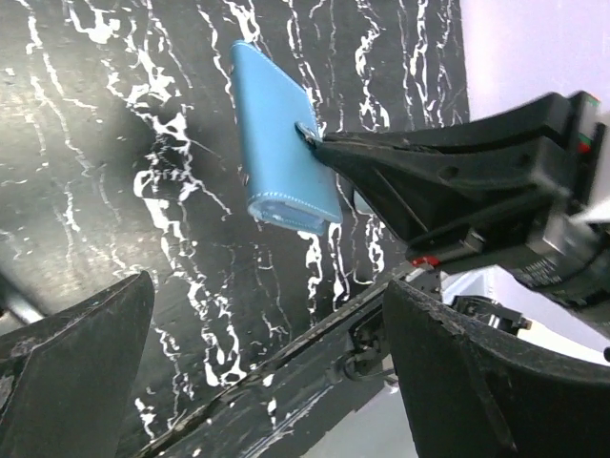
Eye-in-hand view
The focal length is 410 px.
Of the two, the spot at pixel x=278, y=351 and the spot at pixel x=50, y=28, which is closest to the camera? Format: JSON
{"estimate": "spot at pixel x=50, y=28"}
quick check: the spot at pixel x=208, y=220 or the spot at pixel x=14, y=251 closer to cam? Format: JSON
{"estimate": "spot at pixel x=14, y=251"}
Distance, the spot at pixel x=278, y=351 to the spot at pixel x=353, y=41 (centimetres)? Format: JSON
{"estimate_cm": 34}
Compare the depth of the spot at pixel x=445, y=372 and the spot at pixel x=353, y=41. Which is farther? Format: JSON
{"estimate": "spot at pixel x=353, y=41"}
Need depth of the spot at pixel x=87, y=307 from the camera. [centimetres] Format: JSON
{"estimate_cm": 10}
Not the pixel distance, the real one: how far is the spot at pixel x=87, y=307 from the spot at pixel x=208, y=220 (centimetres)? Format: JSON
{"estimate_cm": 25}
